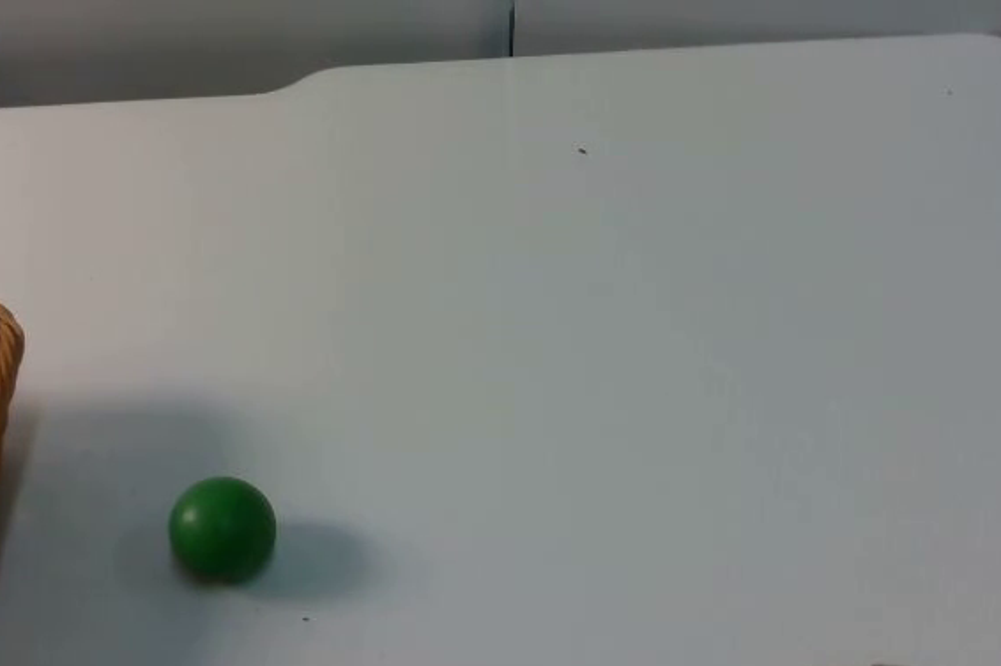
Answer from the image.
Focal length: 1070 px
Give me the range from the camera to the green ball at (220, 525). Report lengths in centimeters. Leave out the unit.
44.3
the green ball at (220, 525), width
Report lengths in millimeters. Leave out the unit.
43
